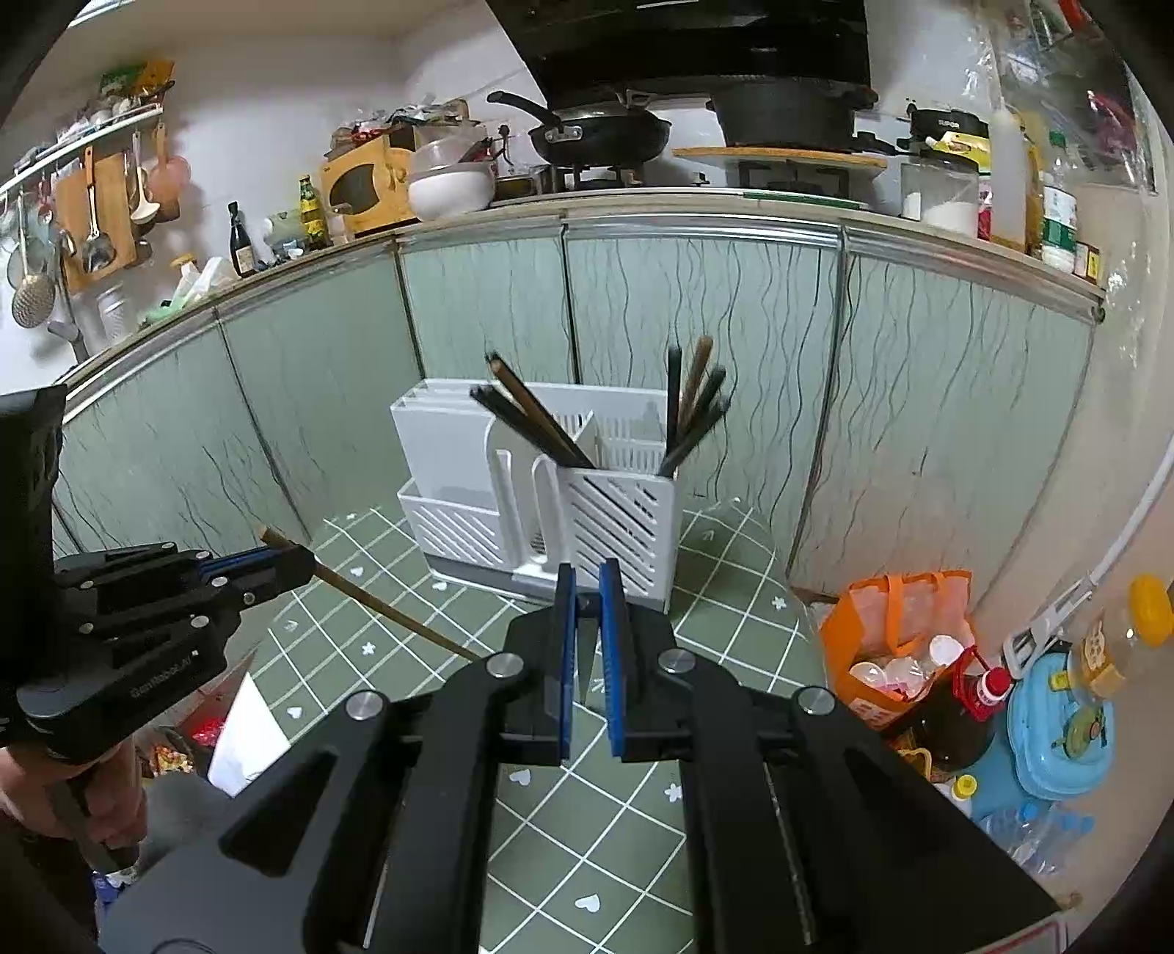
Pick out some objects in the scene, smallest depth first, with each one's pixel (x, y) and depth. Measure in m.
1. white plastic utensil holder: [478, 498], 0.383 m
2. wooden cutting board: [870, 166], 0.508 m
3. orange bag: [889, 615], 0.533 m
4. black cooking pot: [621, 135], 0.740 m
5. white bowl: [456, 188], 0.758 m
6. dark bottle: [242, 255], 0.928 m
7. green glass bottle: [312, 219], 1.079 m

